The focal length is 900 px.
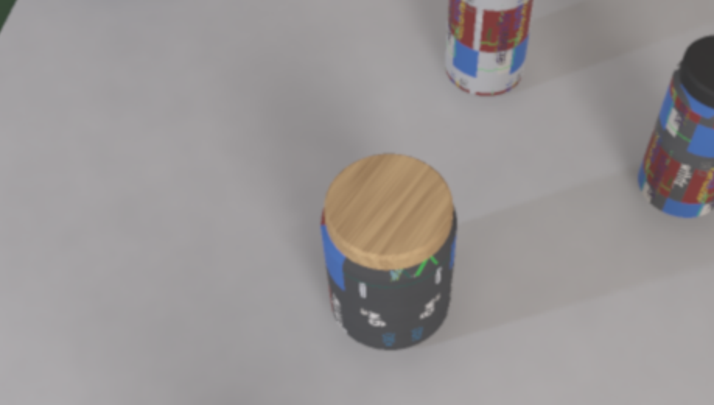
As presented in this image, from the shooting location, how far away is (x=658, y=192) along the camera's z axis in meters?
0.644

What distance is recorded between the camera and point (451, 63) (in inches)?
28.45

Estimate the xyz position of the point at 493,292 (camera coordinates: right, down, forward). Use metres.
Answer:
(0.097, 0.063, 0.631)

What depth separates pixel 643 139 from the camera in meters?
0.702

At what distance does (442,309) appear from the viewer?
0.592 m

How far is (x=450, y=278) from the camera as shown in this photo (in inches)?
22.61

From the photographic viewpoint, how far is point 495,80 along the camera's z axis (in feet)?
2.339

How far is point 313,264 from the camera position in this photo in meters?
0.651

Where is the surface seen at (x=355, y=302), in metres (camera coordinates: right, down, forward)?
(0.000, 0.062, 0.562)

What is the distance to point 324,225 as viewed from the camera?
54.8 centimetres

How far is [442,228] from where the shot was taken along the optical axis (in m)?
0.522
